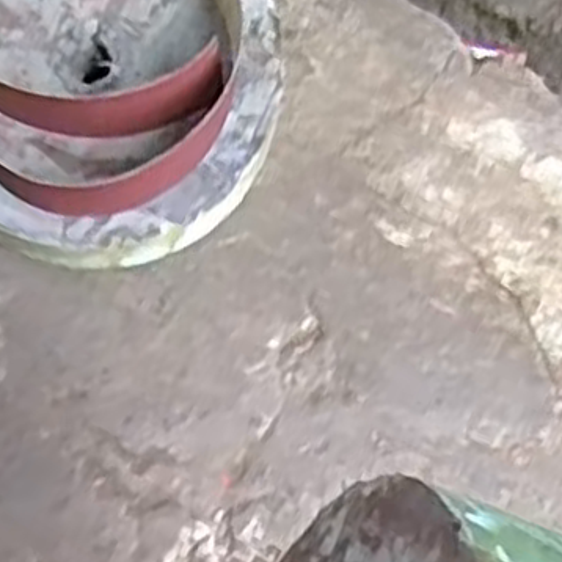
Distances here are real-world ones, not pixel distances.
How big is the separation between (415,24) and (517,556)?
351 millimetres

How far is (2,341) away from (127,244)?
0.243ft

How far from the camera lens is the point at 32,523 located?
0.42 m

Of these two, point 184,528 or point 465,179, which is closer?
point 184,528

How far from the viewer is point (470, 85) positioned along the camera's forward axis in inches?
19.15

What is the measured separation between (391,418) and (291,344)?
52mm

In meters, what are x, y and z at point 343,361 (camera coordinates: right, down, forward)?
(0.026, 0.034, 0.449)

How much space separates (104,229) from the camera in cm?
41.2

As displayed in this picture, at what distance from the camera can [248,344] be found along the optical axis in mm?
446

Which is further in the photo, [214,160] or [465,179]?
[465,179]

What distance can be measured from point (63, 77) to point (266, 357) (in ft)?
0.47

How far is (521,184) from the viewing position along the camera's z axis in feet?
1.56

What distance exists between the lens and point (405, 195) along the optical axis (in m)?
0.47

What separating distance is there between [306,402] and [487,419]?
0.07 meters

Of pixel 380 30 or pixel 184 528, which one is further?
pixel 380 30

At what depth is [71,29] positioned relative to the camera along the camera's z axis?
429mm

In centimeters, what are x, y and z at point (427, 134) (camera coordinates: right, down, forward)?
(6.5, -6.5, 47.8)

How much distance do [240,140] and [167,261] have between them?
0.06 meters

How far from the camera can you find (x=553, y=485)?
0.44 metres

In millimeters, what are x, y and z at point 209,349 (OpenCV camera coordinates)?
(-30, 29, 443)

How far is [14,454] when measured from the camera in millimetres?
427
